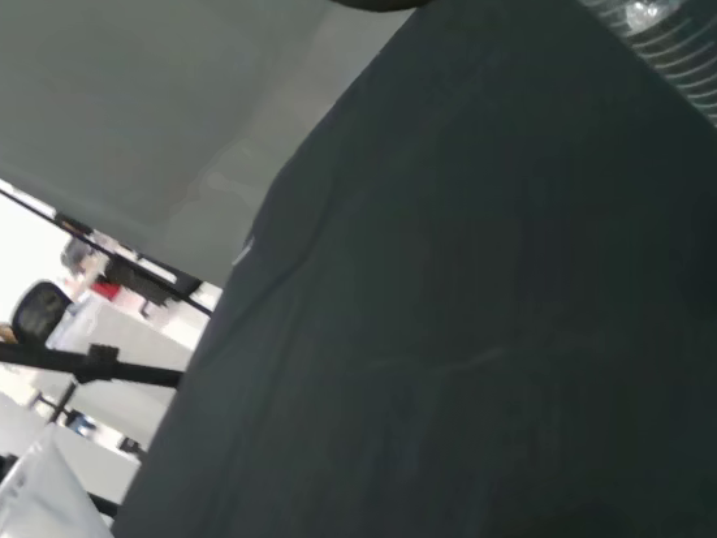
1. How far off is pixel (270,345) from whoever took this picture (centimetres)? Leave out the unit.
56.6
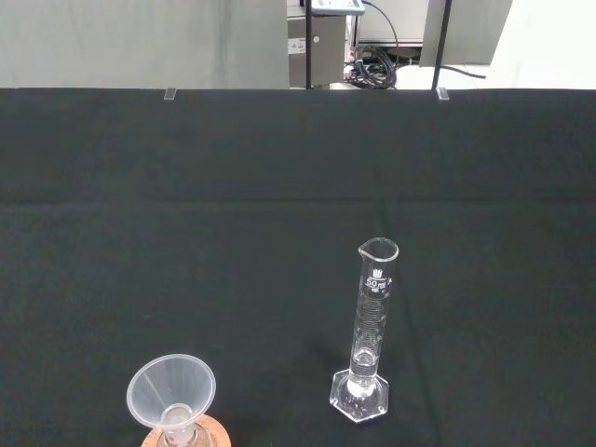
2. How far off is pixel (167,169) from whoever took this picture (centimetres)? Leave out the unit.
85.0
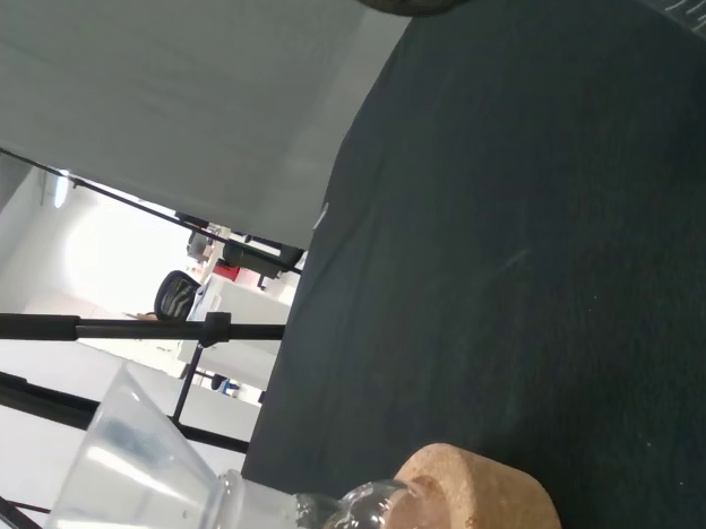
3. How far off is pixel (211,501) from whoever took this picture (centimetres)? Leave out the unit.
18.3
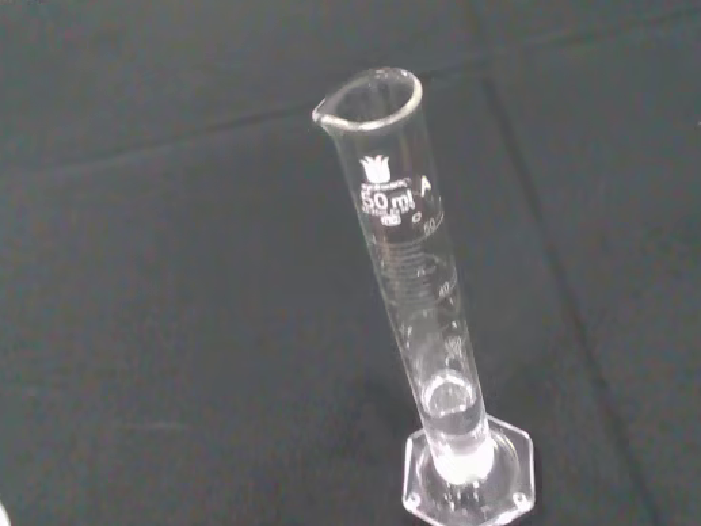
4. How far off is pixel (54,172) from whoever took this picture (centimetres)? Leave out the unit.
60.9
